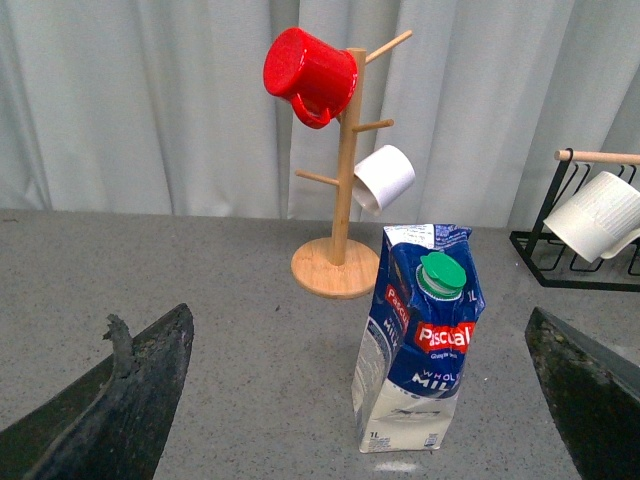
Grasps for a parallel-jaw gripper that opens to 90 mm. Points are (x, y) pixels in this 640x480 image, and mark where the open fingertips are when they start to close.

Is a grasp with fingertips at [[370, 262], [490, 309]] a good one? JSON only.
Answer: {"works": true}

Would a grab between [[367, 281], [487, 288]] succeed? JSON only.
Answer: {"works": true}

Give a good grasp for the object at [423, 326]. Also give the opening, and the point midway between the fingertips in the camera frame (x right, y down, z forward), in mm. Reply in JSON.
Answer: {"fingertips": [[367, 268], [493, 304]], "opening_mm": 90, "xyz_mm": [77, 28, 284]}

